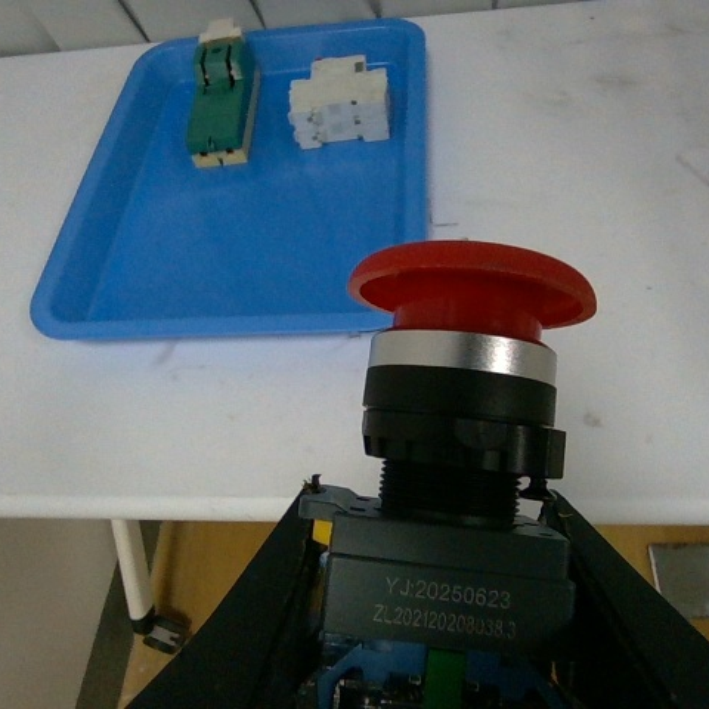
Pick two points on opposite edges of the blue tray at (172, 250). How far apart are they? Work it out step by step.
Physical size: about 26.8 cm
Edge pixels: (81, 184), (425, 174)
Size in the image = sqrt((425 - 81)^2 + (184 - 174)^2) = 344 px
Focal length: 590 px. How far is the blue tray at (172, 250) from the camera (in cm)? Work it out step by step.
Depth = focal length * physical size / size in the image = 590 * 26.8 / 344 = 46.0 cm
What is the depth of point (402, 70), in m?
0.499
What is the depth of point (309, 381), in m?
0.368
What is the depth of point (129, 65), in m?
0.575
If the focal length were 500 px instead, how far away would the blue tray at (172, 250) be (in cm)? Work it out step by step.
Depth = focal length * physical size / size in the image = 500 * 26.8 / 344 = 39.0 cm
